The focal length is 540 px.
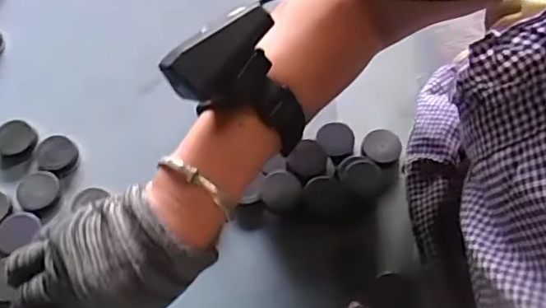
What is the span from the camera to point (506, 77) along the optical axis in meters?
0.26

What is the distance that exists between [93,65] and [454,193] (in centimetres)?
32.9

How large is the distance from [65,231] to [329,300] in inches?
7.79

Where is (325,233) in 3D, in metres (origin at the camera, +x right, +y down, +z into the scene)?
(0.041, 0.063, 0.425)

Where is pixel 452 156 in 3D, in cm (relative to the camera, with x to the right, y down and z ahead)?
(13.4, 0.2, 39.9)

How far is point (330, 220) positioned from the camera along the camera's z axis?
1.405 feet

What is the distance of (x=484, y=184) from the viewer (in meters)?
0.28

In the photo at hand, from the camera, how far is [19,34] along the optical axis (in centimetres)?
50.2

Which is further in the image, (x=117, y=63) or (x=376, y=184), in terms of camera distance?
(x=117, y=63)

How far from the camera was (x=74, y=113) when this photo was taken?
1.526ft

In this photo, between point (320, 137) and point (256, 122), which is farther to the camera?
point (320, 137)

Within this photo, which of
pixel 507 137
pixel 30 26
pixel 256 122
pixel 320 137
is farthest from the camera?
pixel 30 26

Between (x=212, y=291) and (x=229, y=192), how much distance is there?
0.10 m

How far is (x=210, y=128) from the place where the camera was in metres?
0.33

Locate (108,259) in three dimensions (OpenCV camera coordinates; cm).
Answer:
(-9.6, 6.1, 31.2)

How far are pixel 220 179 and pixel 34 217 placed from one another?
0.581 ft

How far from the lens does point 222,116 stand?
1.093 feet

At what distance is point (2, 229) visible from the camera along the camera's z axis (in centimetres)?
41.5

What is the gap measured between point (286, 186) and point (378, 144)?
90 mm

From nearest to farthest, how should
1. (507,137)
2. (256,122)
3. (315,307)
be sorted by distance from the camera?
(507,137)
(256,122)
(315,307)

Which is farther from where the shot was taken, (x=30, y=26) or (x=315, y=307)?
(x=30, y=26)

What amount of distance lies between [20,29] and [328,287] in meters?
0.37

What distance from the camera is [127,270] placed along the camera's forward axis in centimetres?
31.1
